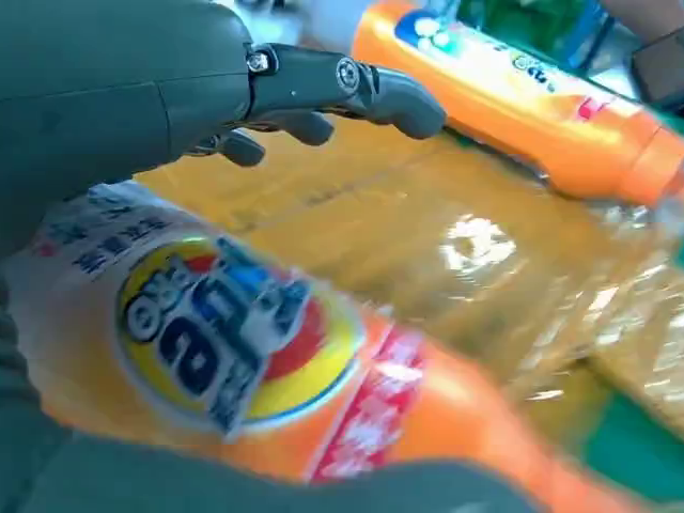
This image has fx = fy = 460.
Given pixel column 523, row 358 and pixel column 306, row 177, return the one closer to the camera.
pixel column 523, row 358
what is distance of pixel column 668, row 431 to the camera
0.181 m
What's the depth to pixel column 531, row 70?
0.307 m
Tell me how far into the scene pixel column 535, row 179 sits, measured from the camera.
0.310 m
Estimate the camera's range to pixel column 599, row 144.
0.281 m
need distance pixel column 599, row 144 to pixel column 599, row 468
0.195 m
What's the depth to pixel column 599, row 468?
0.163 m
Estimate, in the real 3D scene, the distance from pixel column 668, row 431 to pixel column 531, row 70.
0.228 m
